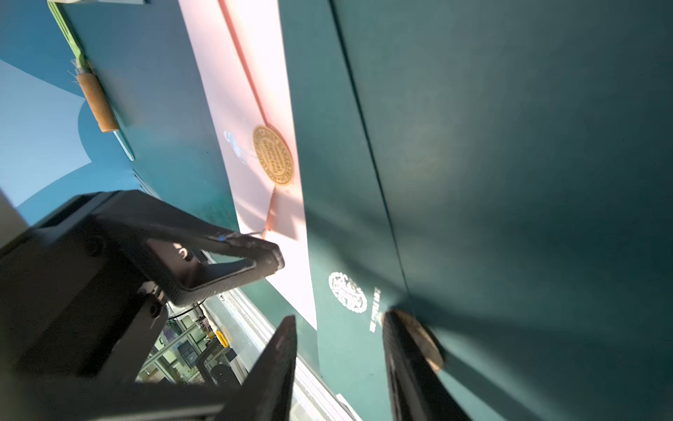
Is pixel (367, 234) set back farther from the camera than pixel (430, 121)?
Answer:
yes
Range to pixel (259, 18)? Answer in inches. Roughly is fine. Leave out the unit.
Answer:
3
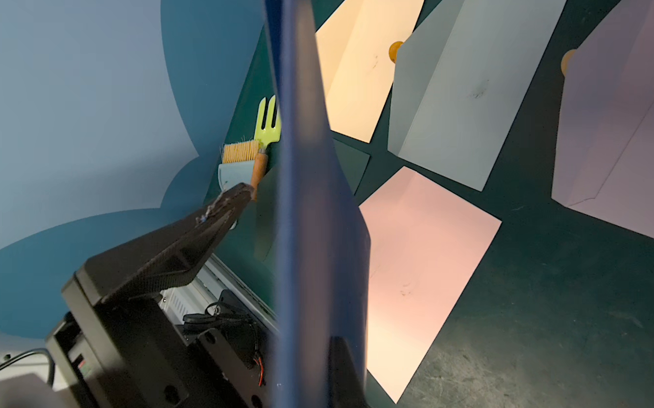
Is pixel (647, 196) set back farther from the camera than pixel (239, 1)?
Answer:
no
Range to pixel (400, 32)? Answer in inches. Roughly is fine. Leave out the unit.
Answer:
18
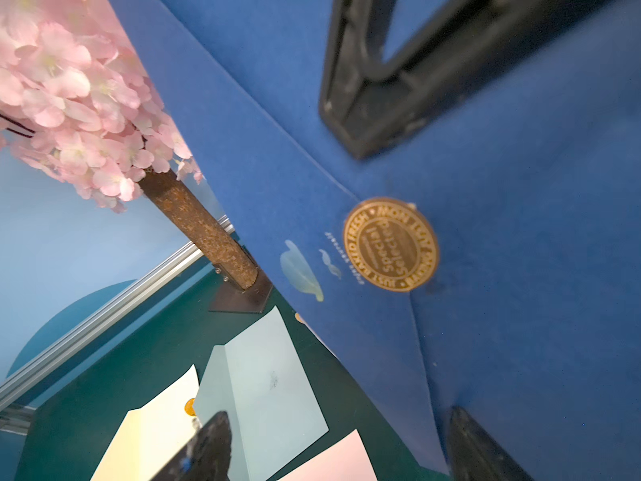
Is pixel (147, 187) set back farther from the camera than pixel (100, 69)?
Answer:
yes
Range to pixel (186, 300)? Answer in inches. Roughly is fine. Leave out the unit.
Answer:
23
